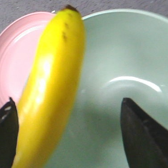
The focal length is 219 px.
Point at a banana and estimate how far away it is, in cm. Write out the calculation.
Location: (55, 78)
Opposite edges: (26, 83), (74, 99)
Span in pixels = √((74 - 26)² + (99 - 83)²) = 51 px
Real span ≈ 3.6 cm
Depth = focal length × real span / span in pixels = 219 × 3.6 / 51 = 15.5 cm
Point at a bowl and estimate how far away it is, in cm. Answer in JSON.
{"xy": [135, 87], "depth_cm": 27.6}
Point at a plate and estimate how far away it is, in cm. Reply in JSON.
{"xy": [10, 65], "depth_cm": 42.1}
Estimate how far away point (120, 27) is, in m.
0.241
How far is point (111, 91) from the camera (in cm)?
29.0
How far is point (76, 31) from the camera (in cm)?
15.6
